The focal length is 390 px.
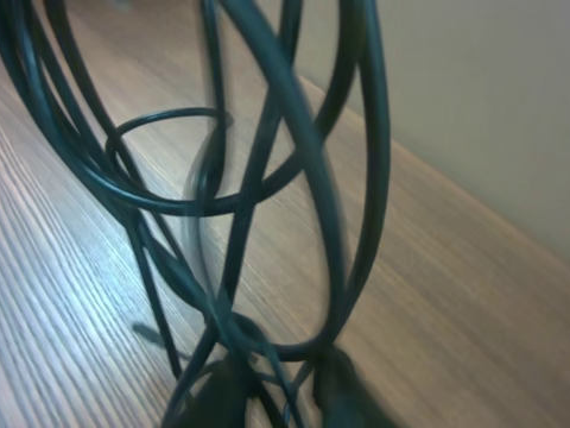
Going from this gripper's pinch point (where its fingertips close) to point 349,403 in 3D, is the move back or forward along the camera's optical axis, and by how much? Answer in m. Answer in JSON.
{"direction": "back", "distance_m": 0.034}

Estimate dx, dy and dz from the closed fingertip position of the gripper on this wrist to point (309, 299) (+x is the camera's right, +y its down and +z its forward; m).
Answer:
(0.026, 0.057, 0.323)

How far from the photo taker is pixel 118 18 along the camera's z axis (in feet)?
2.52

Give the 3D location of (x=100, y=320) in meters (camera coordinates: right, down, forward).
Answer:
(-0.171, 0.099, 0.356)

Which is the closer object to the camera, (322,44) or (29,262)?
(29,262)

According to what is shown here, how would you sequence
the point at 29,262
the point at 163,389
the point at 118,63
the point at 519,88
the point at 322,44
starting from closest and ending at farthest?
1. the point at 163,389
2. the point at 29,262
3. the point at 519,88
4. the point at 118,63
5. the point at 322,44

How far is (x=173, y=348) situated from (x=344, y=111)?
1.673ft

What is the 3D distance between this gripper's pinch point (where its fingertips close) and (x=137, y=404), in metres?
0.28

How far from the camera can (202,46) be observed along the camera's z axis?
75.3 centimetres

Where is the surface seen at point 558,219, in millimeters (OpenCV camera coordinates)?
(389, 8, 542)

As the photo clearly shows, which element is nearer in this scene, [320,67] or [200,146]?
[200,146]

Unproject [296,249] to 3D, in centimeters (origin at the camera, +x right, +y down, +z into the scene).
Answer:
(1.4, 4.2, 46.0)

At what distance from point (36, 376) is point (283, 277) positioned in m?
0.24

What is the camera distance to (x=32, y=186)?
17.49 inches

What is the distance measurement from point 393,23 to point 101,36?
1.711 feet

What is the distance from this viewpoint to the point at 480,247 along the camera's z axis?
0.53 meters

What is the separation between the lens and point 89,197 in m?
0.45

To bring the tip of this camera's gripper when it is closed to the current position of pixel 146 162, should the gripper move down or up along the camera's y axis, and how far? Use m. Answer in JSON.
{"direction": "up", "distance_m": 0.103}

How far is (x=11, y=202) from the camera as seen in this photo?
16.66 inches

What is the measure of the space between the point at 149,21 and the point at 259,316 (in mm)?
682

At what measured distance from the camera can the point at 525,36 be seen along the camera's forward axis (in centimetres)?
48.2

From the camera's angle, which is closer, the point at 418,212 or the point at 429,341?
the point at 429,341

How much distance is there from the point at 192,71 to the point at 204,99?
9.0 centimetres

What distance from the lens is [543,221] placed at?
1.830 feet

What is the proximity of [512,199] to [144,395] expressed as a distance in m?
0.56

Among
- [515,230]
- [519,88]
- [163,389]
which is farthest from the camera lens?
[515,230]

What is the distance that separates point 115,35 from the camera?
720mm
